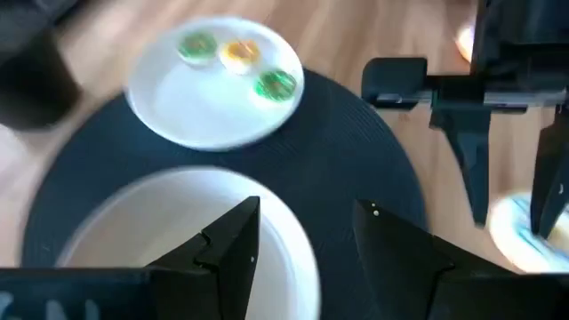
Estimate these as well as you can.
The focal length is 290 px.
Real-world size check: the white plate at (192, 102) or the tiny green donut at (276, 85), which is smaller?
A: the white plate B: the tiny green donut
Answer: B: the tiny green donut
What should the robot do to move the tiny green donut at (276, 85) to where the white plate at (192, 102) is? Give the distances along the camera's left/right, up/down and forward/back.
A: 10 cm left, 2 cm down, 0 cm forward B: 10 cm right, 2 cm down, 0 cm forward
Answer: A: 10 cm left, 2 cm down, 0 cm forward
